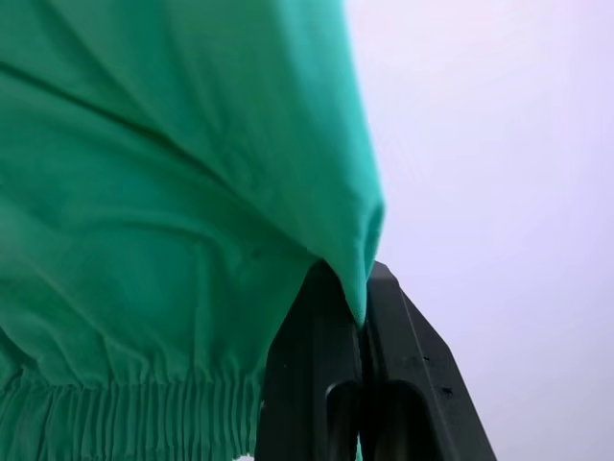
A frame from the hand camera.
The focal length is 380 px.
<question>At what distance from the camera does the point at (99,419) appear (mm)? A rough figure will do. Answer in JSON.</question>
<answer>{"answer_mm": 102}</answer>
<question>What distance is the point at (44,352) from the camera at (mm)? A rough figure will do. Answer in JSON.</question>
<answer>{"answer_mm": 103}</answer>
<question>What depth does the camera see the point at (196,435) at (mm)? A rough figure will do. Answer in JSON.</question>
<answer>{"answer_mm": 102}</answer>
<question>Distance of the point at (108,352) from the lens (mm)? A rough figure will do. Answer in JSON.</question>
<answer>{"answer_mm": 103}</answer>
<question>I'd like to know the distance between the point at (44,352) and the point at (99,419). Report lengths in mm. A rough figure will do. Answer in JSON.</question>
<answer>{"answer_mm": 24}</answer>
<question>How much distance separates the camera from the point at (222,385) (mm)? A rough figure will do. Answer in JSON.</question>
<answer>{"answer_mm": 105}</answer>
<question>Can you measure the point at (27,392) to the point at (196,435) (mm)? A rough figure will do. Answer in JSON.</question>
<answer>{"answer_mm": 50}</answer>
